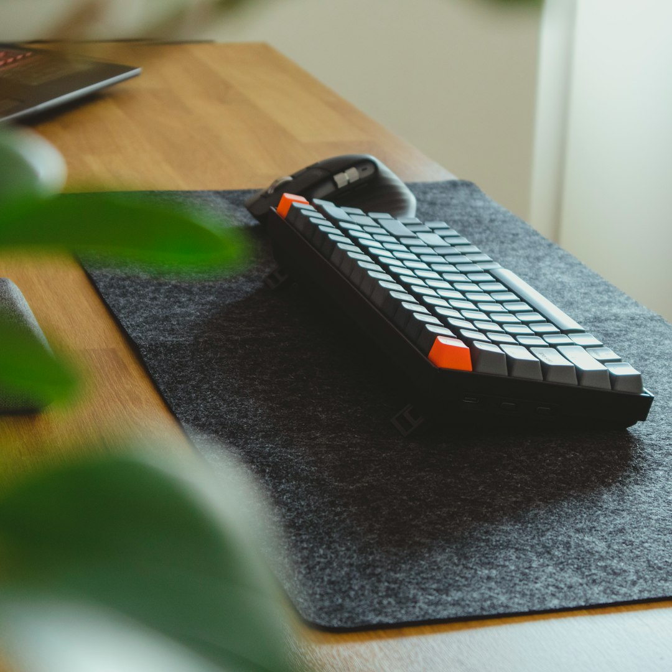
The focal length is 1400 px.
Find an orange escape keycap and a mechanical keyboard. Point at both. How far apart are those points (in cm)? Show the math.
Orange escape keycap: pixel (450, 354), depth ≈ 68.1 cm
Mechanical keyboard: pixel (453, 320), depth ≈ 71.8 cm
Difference across the image ≈ 1.8 cm
Depth difference = 71.8 - 68.1 = 3.7 cm
Distance = √(difference across the image² + depth difference²) = √(1.8² + 3.7²) = 4.1 cm
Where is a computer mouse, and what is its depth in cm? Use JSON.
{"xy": [341, 187], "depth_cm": 95.1}
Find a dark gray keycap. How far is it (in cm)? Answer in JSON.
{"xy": [537, 300], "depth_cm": 76.9}
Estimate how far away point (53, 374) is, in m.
0.346
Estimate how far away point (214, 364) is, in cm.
75.8
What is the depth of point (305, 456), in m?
0.674
